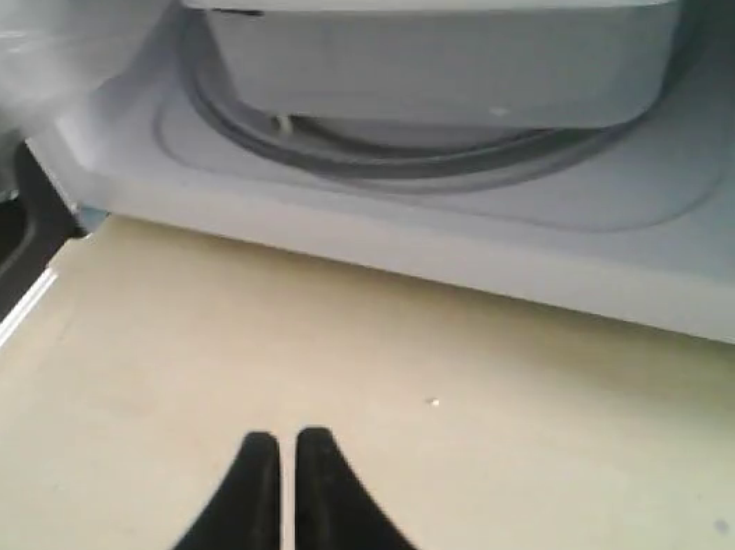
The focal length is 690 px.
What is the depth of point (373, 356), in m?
0.294
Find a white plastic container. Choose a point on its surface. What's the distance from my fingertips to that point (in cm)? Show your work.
Where the fingertips would meet: pixel (293, 489), depth ≈ 12.0 cm
White plastic container: pixel (450, 57), depth ≈ 25.0 cm
Forward = object depth - fingertip depth = 25.0 - 12.0 = 13.0 cm
Right of the fingertips ≈ 5.8 cm
Down from the fingertips ≈ -12.0 cm
Total distance = √(forward² + right² + down²) = √(13.0² + 5.8² + (-12.0)²) = 18.6 cm
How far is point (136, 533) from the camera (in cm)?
26.4
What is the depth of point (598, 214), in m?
0.256
